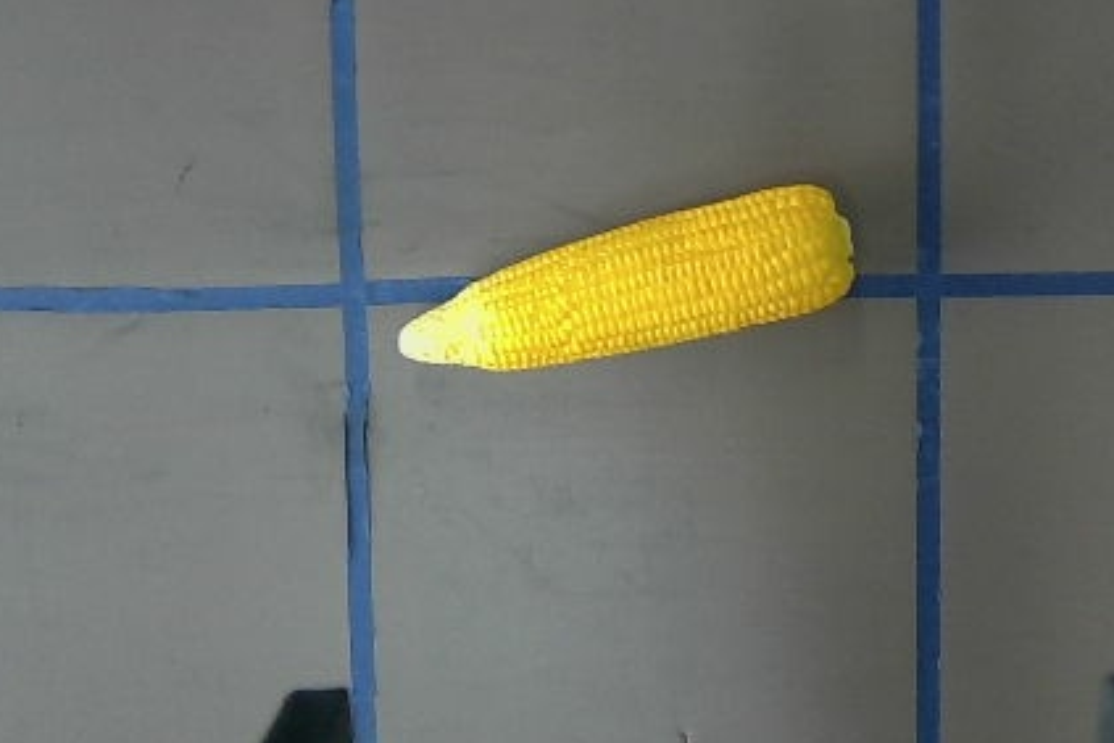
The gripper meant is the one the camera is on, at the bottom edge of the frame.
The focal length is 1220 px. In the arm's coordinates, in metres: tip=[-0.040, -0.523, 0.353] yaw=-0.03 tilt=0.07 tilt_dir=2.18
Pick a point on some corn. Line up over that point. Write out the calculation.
Corn: at (762, 256)
Where the gripper would land: (686, 367)
Gap right in the picture ~ 0.029 m
Gap up in the picture ~ 0.049 m
Picture right, in the arm's axes = (cos(yaw), sin(yaw)) = (cos(-0.03), sin(-0.03)) = (1.000, -0.030)
Picture up, in the arm's axes = (-sin(yaw), cos(yaw)) = (0.030, 1.000)
Move = gap right * picture right + gap up * picture up = 0.029 * (1.000, -0.030) + 0.049 * (0.030, 1.000) = (0.030, 0.048) m
Target = tip + move = (-0.040, -0.523) + (0.030, 0.048) = (-0.010, -0.475) m
Distance to move = sqrt(0.030**2 + 0.048**2) = 0.057 m
Lined up already (within 0.02 m)? 0.057 >= 0.02, so no
